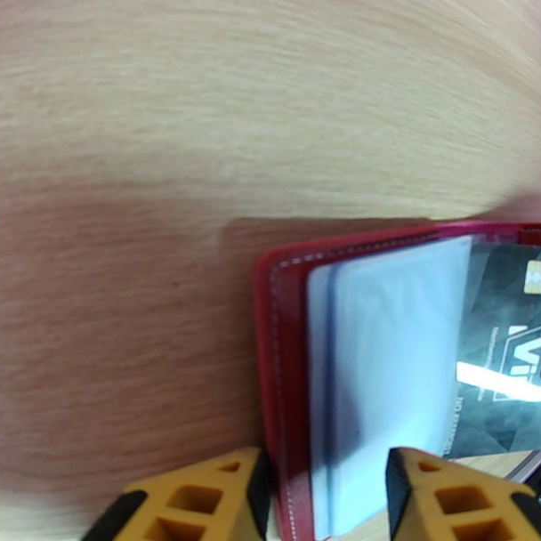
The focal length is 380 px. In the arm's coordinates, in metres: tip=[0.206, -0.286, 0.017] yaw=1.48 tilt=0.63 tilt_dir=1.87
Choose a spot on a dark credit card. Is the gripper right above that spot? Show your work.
Dark credit card: at (515, 330)
Spot straight below the gripper: (327, 457)
Offset right in the picture ≈ 0.070 m
Offset up in the picture ≈ 0.023 m
Picture right, in the arm's axes = (cos(yaw), sin(yaw)) = (cos(1.48), sin(1.48)) = (0.091, 0.996)
Picture up, in the arm's axes = (-sin(yaw), cos(yaw)) = (-0.996, 0.091)
Move = offset right * picture right + offset up * picture up = 0.070 * (0.091, 0.996) + 0.023 * (-0.996, 0.091) = (-0.017, 0.072) m
Goal = tip + move = (0.206, -0.286) + (-0.017, 0.072) = (0.189, -0.214) m
Distance to move = sqrt((-0.017)^2 + 0.072^2) = 0.074 m
Lined up (within 0.02 m)? 0.074 >= 0.02, so no
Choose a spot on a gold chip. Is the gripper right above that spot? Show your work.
Gold chip: at (536, 278)
Spot straight below the gripper: (327, 457)
Offset right in the picture ≈ 0.074 m
Offset up in the picture ≈ 0.043 m
Picture right, in the arm's axes = (cos(yaw), sin(yaw)) = (cos(1.48), sin(1.48)) = (0.091, 0.996)
Picture up, in the arm's axes = (-sin(yaw), cos(yaw)) = (-0.996, 0.091)
Move = offset right * picture right + offset up * picture up = 0.074 * (0.091, 0.996) + 0.043 * (-0.996, 0.091) = (-0.036, 0.078) m
Goal = tip + move = (0.206, -0.286) + (-0.036, 0.078) = (0.170, -0.208) m
Distance to move = sqrt((-0.036)^2 + 0.078^2) = 0.086 m
Lined up (within 0.02 m)? 0.086 >= 0.02, so no
